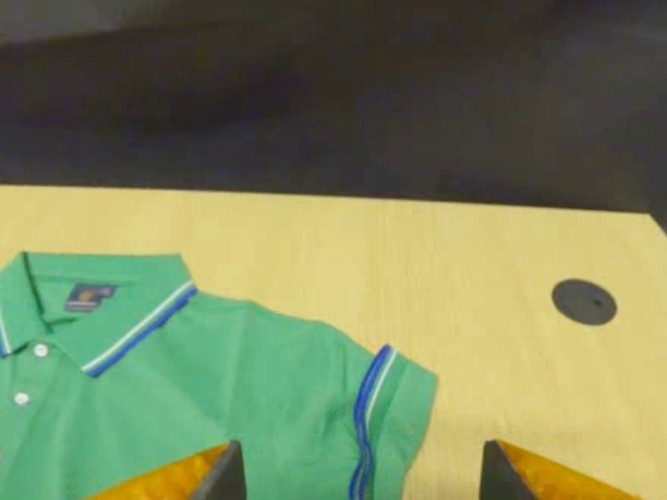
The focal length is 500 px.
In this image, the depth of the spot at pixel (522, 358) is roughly 285mm.
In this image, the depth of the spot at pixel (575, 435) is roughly 231mm.
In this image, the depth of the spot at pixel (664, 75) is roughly 338mm.
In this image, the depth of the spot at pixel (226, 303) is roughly 325mm.
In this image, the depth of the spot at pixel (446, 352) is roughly 291mm.
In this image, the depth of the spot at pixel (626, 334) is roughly 297mm.
